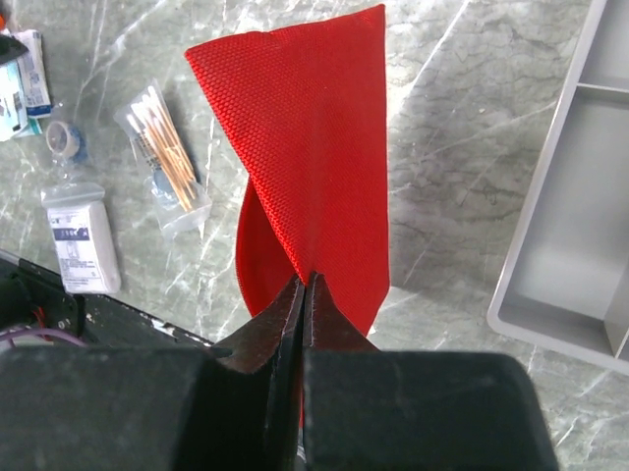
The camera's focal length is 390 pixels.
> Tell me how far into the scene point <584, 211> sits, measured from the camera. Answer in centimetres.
about 23.8 cm
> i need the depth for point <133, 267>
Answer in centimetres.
about 40.4 cm
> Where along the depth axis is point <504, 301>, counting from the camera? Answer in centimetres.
about 26.2 cm
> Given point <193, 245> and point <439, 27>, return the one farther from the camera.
point <193, 245>
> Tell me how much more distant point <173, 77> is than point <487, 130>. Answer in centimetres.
about 8.7 cm
